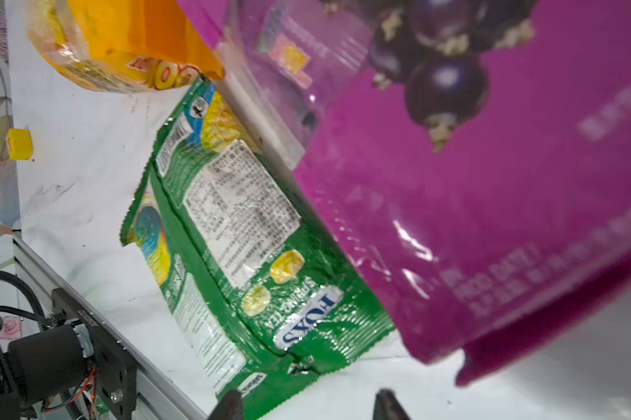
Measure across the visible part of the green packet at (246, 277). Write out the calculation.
Actual span ~ 15.5 cm
Opposite edges: (153, 150), (318, 376)
Span in the image = sqrt((318 - 153)**2 + (376 - 150)**2) = 280 px
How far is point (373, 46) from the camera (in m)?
0.072
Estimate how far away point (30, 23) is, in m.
0.171
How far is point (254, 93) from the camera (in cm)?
9.3
